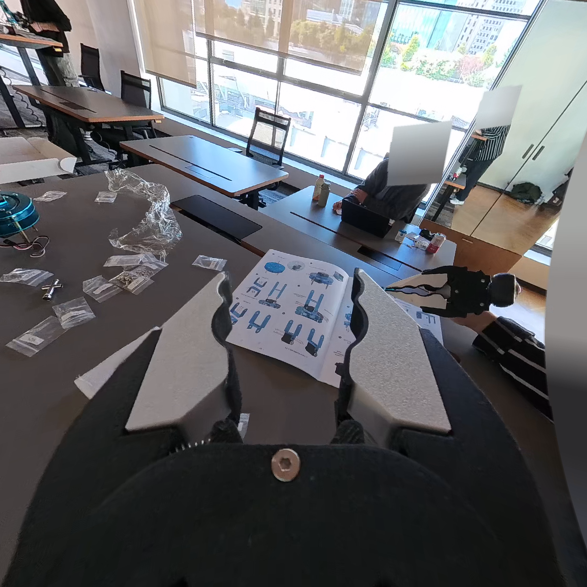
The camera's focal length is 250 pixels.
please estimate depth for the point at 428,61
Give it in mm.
2468 mm.

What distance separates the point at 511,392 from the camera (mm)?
424 mm.

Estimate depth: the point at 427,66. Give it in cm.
248.7 cm.

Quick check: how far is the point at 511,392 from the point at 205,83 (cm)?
510.8 cm.

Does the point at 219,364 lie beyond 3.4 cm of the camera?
Yes.

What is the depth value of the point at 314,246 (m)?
0.659 m.

